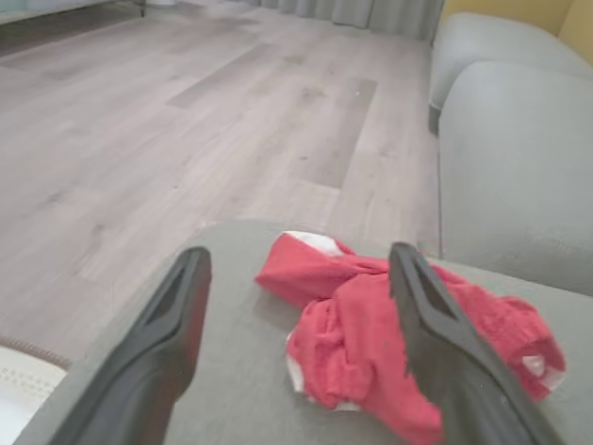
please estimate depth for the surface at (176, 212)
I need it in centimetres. roughly 114 centimetres
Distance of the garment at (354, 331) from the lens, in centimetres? roughly 31 centimetres
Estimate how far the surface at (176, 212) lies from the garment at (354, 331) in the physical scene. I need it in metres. roughly 0.91 metres
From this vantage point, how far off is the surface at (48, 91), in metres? roughly 1.64 metres
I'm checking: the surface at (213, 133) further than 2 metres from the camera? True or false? false
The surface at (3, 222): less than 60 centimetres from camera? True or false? false
